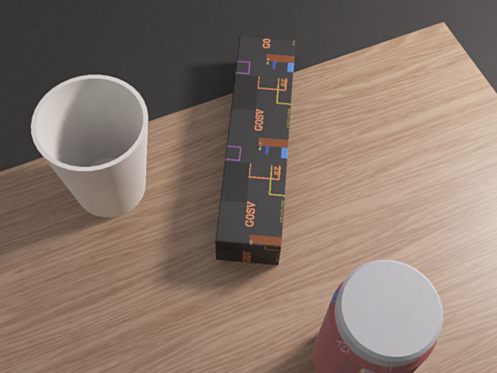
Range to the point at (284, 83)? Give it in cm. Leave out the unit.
54.3
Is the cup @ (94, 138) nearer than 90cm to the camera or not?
yes
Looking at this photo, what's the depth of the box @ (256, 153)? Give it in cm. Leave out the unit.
51.1
